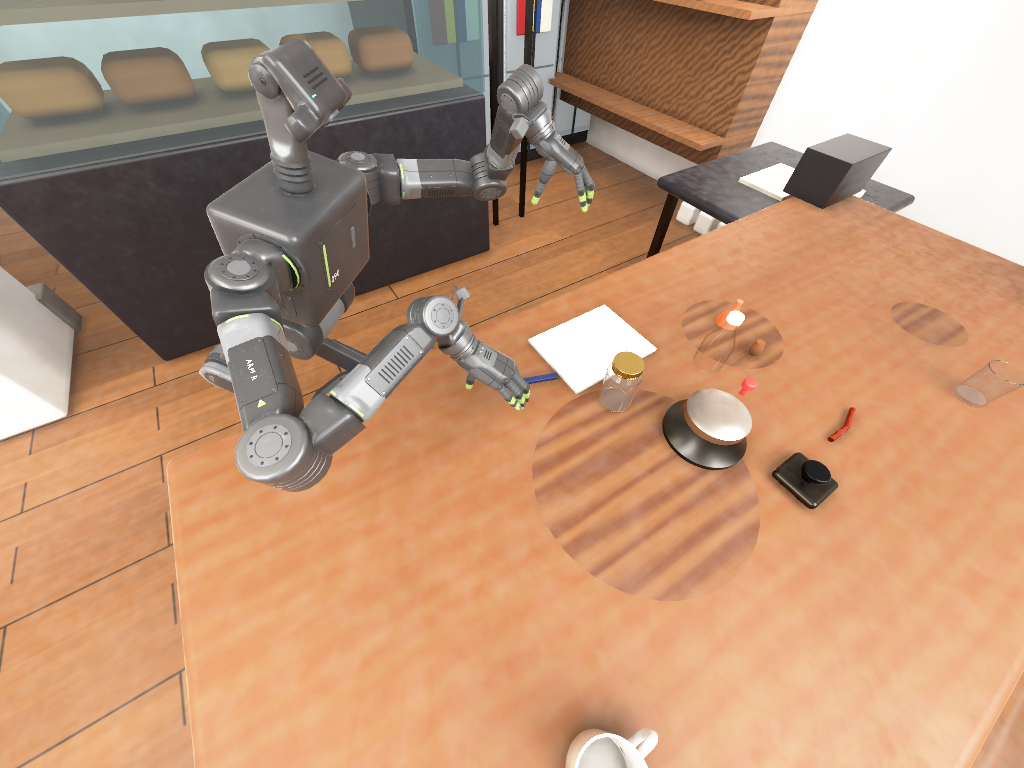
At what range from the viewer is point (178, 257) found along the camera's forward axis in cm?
158.6

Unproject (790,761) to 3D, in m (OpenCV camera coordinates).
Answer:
(0.373, 0.506, 0.506)

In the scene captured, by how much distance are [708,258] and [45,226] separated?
7.454ft

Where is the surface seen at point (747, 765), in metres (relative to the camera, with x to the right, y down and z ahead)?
(0.314, 0.508, 0.503)

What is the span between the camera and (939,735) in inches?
20.66

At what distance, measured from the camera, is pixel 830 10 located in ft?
6.315

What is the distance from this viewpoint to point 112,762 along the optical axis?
1.001 m

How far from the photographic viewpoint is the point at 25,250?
94.47 inches

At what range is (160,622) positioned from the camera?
3.917 feet

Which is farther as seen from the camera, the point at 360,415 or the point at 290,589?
the point at 290,589

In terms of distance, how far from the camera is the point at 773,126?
7.646 ft

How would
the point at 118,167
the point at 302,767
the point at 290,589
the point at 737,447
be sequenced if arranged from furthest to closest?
1. the point at 118,167
2. the point at 737,447
3. the point at 290,589
4. the point at 302,767

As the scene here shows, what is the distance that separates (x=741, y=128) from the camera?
2244 mm

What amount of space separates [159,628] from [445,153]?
7.190 feet

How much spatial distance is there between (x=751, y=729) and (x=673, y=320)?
83.9cm

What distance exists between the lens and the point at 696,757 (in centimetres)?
50.7

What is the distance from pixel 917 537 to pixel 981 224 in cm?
213.8

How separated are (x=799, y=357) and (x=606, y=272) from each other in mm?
1543

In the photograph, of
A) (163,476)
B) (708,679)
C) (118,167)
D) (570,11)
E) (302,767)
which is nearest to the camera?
(302,767)

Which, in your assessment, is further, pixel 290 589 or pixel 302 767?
pixel 290 589

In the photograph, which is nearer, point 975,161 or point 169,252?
point 169,252

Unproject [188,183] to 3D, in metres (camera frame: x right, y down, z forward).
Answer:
(-1.239, -0.768, 1.447)

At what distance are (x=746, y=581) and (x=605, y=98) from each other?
10.108 ft
